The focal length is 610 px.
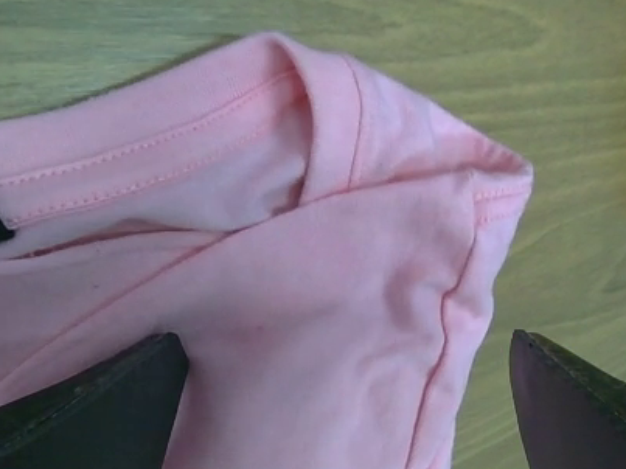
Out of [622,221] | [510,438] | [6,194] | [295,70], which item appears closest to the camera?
[6,194]

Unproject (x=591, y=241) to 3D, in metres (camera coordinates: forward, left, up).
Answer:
(0.244, -0.116, -0.003)

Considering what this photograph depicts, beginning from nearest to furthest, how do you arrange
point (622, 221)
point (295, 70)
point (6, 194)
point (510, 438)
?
point (6, 194) < point (295, 70) < point (510, 438) < point (622, 221)

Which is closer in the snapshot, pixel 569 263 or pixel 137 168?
pixel 137 168

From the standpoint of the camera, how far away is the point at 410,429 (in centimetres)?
16.8

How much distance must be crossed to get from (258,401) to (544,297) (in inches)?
5.27

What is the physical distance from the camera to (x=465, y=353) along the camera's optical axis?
0.176 metres

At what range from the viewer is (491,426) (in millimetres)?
227

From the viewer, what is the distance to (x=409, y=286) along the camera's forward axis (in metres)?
0.167

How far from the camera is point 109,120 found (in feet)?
0.444

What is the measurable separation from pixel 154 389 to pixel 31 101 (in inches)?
2.56

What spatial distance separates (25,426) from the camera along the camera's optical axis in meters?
0.091

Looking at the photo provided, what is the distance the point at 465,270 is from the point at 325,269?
44mm

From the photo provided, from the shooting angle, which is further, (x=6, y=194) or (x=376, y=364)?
(x=376, y=364)

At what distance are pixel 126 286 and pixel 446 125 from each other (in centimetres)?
9.9

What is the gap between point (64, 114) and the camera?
0.132 m

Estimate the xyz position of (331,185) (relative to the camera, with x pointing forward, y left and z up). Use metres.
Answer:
(0.159, -0.005, 0.012)

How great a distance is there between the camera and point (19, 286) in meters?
0.131

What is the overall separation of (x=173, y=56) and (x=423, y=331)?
0.095 meters

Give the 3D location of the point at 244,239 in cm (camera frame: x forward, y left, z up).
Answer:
(14.8, 1.6, -0.2)

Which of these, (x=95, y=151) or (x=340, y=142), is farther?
(x=340, y=142)

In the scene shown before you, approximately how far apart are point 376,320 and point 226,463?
53mm

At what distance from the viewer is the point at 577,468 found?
3.90 inches
